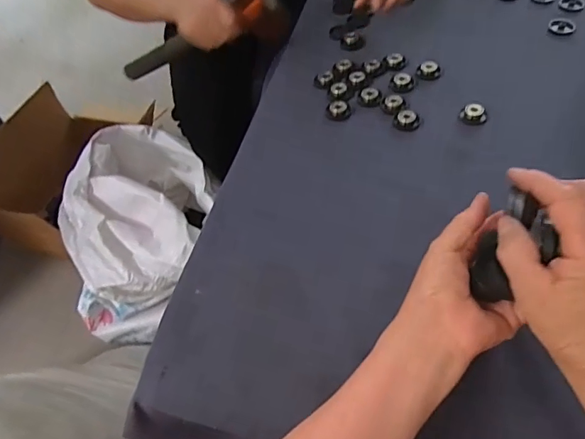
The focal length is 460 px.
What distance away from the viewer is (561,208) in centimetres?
27.7

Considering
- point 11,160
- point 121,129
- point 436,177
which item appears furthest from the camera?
point 11,160

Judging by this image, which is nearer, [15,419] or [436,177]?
[436,177]

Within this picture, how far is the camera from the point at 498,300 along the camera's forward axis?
0.347 meters

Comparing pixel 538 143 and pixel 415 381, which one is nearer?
pixel 415 381

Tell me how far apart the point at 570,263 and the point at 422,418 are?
5.57 inches

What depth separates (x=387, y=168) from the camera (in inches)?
21.89

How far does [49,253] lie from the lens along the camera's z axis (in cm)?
124.8

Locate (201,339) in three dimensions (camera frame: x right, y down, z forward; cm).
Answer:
(-8.3, 11.1, 43.3)

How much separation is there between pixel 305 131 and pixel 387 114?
11.0 centimetres

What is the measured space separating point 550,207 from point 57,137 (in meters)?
1.397

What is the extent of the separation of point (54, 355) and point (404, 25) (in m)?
1.138

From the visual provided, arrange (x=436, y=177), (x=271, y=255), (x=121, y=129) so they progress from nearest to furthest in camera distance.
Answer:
(x=271, y=255), (x=436, y=177), (x=121, y=129)

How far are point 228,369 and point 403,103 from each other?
1.275ft

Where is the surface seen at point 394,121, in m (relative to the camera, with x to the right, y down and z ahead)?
(0.127, -0.122, 0.573)

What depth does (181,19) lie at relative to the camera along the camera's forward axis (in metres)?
0.722

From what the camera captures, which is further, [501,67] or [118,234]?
[118,234]

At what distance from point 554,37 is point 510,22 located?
0.233 feet

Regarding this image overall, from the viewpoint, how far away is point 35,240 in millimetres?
1216

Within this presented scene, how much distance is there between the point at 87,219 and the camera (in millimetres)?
882

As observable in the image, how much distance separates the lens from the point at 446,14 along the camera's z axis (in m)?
0.734

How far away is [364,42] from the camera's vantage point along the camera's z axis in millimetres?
703

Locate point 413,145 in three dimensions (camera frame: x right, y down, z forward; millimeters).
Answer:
(148, -91, 564)
